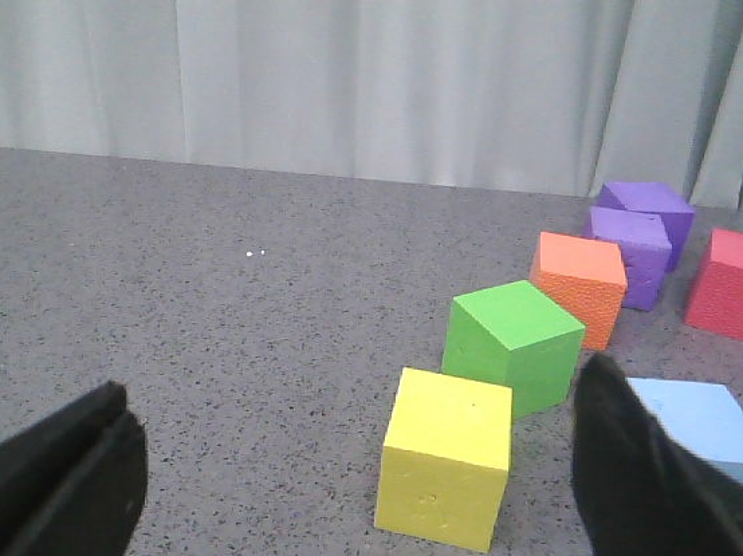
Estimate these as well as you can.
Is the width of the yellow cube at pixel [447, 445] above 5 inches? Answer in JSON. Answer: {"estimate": false}
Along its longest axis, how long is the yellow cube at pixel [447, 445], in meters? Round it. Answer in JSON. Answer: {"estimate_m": 0.08}
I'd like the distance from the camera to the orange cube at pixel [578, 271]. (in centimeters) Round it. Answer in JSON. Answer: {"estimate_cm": 46}
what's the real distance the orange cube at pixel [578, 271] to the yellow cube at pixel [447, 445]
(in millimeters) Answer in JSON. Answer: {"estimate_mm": 204}
